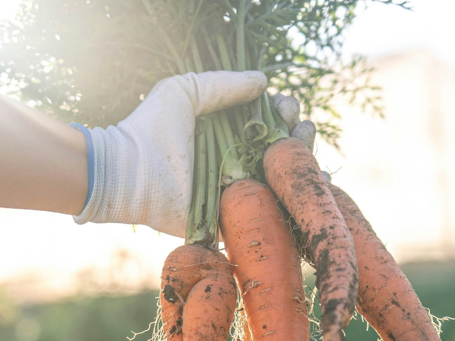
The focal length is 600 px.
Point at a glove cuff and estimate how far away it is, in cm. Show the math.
Location: (108, 176)
Endpoints: (108, 126), (109, 222)
Size in the image = √((109 - 108)² + (222 - 126)²) = 96 px
True size ≈ 7.6 cm
Distance from the camera = focal length × true size / size in the image = 600 × 7.6 / 96 = 47.5 cm
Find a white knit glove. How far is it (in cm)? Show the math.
Location: (162, 149)
Endpoints: (77, 222), (249, 71)
Size in the image = √((249 - 77)² + (222 - 71)²) = 229 px
True size ≈ 18.7 cm
Distance from the camera = focal length × true size / size in the image = 600 × 18.7 / 229 = 49.0 cm
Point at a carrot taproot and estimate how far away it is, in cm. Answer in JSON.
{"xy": [410, 330], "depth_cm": 48.4}
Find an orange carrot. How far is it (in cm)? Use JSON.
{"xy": [319, 238], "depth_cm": 45.4}
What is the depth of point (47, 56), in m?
0.513
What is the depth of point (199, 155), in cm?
51.4
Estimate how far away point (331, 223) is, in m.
0.454
